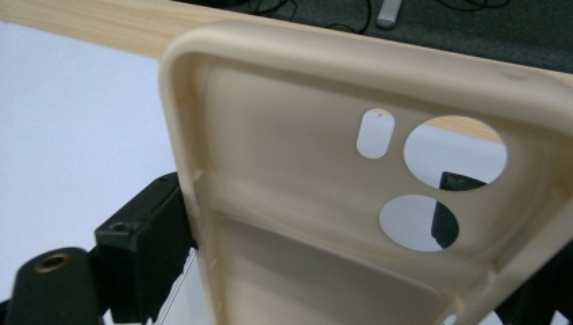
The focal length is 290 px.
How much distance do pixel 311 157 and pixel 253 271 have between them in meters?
0.054

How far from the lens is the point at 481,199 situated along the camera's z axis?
6.4 cm

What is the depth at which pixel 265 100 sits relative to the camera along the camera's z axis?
6.9cm

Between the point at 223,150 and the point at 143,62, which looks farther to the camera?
the point at 143,62

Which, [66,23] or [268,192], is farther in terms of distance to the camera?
[66,23]

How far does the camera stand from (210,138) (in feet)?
0.260

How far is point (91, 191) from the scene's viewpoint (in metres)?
0.226

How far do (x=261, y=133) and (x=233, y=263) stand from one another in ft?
0.185

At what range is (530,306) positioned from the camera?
6.8cm

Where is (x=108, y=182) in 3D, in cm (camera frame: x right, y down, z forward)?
(-13.8, 1.5, 22.7)

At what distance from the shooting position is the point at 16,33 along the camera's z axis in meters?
0.316

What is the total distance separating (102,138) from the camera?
0.244 meters

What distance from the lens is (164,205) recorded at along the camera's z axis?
0.252 feet

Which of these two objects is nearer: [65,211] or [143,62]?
[65,211]

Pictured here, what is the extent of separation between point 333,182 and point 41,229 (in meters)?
0.249

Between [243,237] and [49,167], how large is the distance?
0.235 meters

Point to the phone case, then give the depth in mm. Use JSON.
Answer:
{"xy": [304, 203], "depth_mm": 81}

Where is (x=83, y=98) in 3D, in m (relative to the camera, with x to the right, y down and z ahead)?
(-0.185, -0.058, 0.265)
